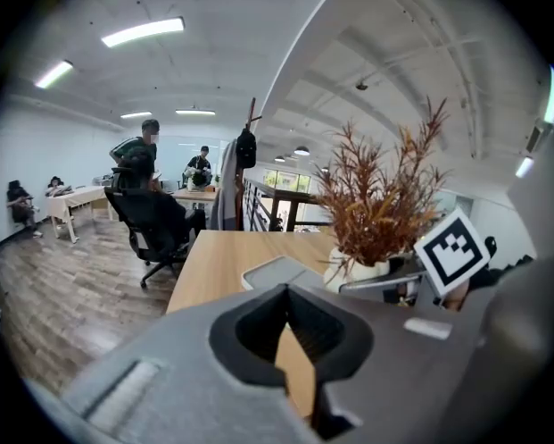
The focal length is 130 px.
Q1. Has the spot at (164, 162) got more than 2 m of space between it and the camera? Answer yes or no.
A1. yes

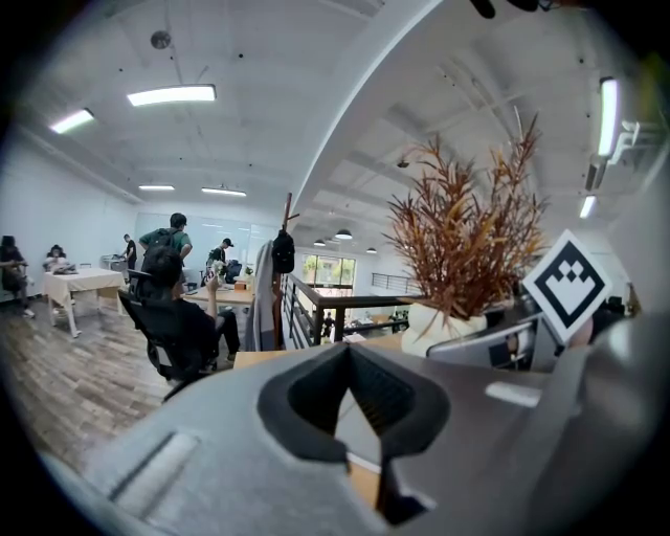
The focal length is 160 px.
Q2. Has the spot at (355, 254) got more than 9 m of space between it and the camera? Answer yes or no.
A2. no

